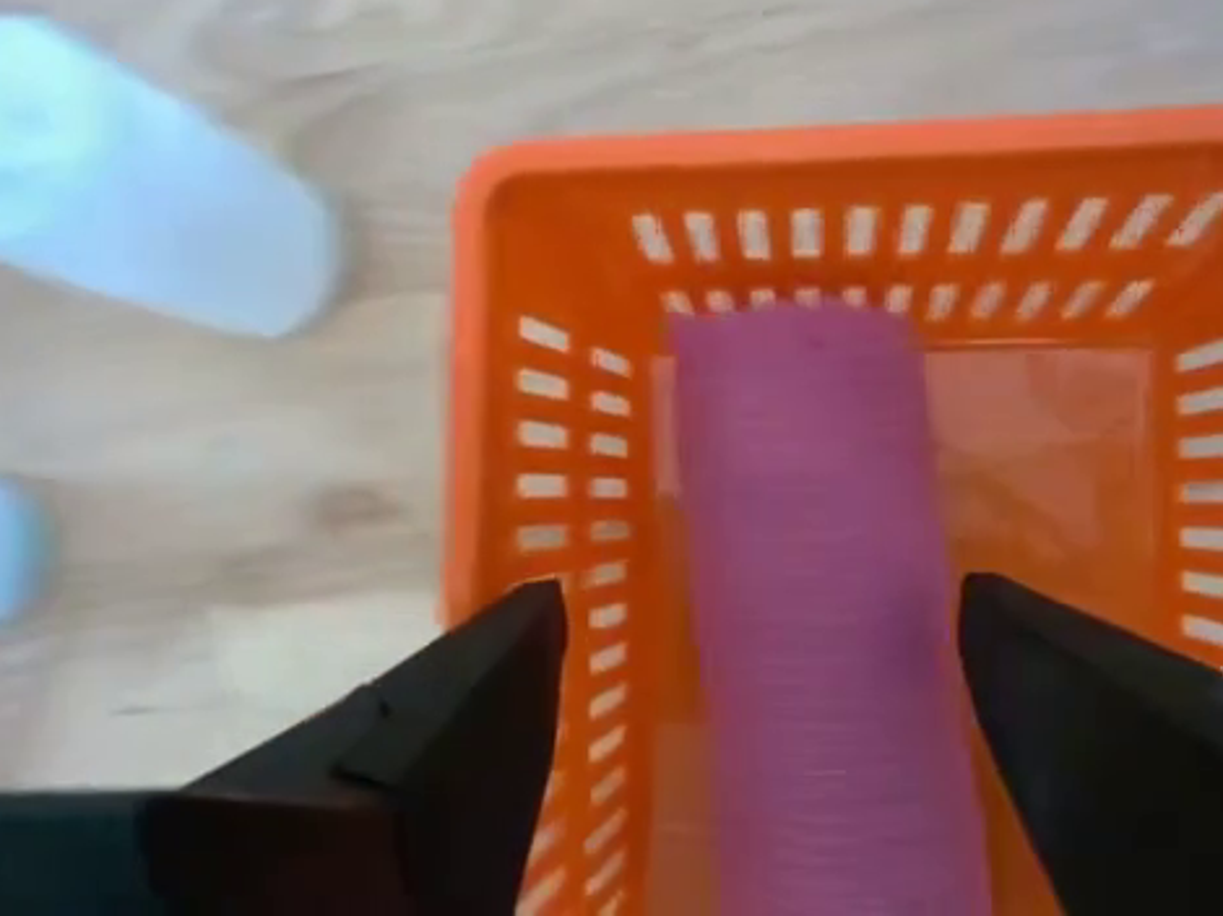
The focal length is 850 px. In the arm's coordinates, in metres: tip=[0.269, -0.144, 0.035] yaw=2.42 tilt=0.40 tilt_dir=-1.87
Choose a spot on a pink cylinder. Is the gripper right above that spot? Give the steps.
Pink cylinder: at (823, 579)
Where the gripper would land: (777, 579)
Gap right in the picture ≈ 0.008 m
Gap up in the picture ≈ 0.000 m
Picture right, in the arm's axes = (cos(yaw), sin(yaw)) = (cos(2.42), sin(2.42)) = (-0.751, 0.661)
Picture up, in the arm's axes = (-sin(yaw), cos(yaw)) = (-0.661, -0.751)
Move = gap right * picture right + gap up * picture up = 0.008 * (-0.751, 0.661) + 0.000 * (-0.661, -0.751) = (-0.006, 0.005) m
Goal = tip + move = (0.269, -0.144) + (-0.006, 0.005) = (0.263, -0.139) m
Distance to move = sqrt((-0.006)^2 + 0.005^2) = 0.008 m
Lined up (within 0.02 m)? 0.008 < 0.02, so yes
